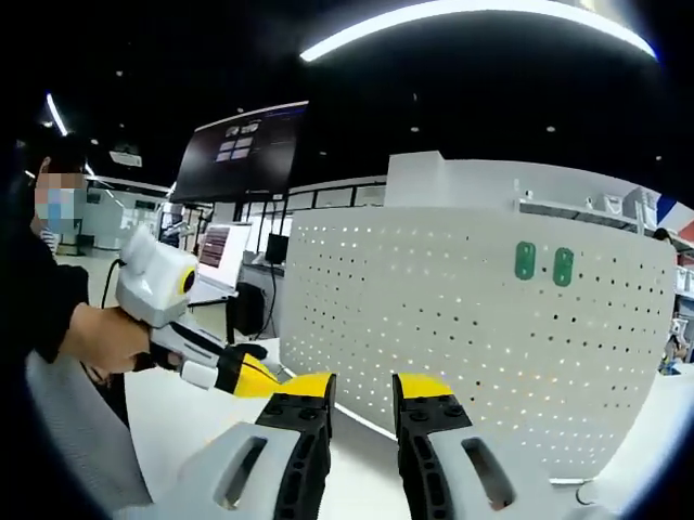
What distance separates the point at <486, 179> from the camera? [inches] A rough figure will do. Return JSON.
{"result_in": 93}
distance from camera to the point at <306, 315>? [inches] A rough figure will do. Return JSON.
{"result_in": 17}
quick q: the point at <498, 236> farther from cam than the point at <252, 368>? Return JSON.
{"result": true}
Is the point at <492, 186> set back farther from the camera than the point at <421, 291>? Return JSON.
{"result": true}
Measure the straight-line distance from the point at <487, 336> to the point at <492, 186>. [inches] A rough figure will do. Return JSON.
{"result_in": 108}
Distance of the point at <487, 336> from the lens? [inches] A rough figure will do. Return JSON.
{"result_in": 9}
